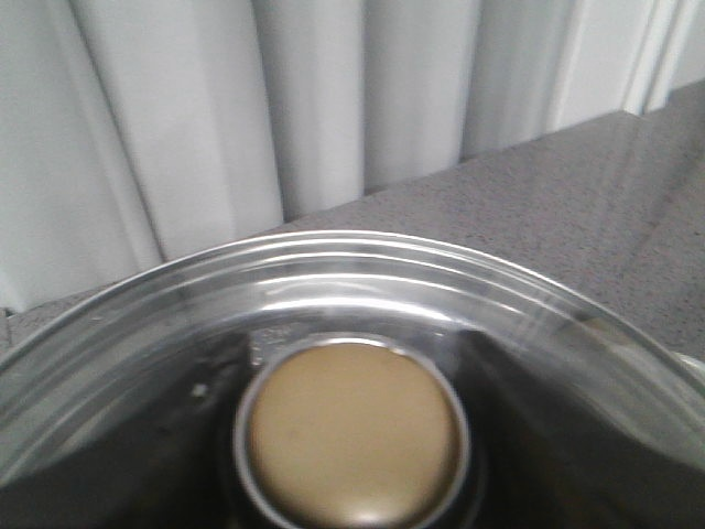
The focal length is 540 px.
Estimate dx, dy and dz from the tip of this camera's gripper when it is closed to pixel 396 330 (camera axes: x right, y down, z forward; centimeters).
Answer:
(1.7, 0.1, 9.7)

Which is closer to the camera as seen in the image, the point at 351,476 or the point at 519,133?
the point at 351,476

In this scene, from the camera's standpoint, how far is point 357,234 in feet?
0.727

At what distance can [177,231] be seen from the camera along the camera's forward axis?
43.2 centimetres

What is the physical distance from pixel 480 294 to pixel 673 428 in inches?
2.93

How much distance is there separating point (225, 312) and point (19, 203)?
22.3cm

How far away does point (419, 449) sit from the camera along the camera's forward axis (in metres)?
0.091

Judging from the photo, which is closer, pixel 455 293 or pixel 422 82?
pixel 455 293

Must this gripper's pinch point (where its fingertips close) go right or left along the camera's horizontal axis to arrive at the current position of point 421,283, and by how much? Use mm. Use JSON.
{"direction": "right", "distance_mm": 28}

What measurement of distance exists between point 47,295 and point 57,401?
259mm

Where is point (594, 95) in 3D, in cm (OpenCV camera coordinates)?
(26.5, -16.2, 60.1)

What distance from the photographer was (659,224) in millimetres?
478

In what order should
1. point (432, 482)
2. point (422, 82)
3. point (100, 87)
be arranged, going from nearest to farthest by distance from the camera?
point (432, 482) < point (100, 87) < point (422, 82)

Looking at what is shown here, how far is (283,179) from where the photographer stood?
49.3 centimetres

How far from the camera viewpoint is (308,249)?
0.717ft

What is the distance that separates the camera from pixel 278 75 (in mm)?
446

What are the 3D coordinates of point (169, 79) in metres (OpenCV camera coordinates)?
(-0.123, -0.109, 0.366)

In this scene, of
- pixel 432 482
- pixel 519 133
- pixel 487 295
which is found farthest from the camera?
pixel 519 133

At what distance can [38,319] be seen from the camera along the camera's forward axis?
0.373 m

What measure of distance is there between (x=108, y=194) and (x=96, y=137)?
0.138 ft

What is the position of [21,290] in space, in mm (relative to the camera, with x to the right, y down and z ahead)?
(-236, 34, 390)

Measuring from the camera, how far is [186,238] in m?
0.438

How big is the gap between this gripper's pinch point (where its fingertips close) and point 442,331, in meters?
0.101

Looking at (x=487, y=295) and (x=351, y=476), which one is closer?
(x=351, y=476)

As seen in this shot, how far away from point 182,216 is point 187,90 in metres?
0.100

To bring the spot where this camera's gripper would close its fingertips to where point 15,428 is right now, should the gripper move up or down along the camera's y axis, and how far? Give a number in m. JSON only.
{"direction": "down", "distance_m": 0.023}

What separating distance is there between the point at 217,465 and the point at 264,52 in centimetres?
39.8
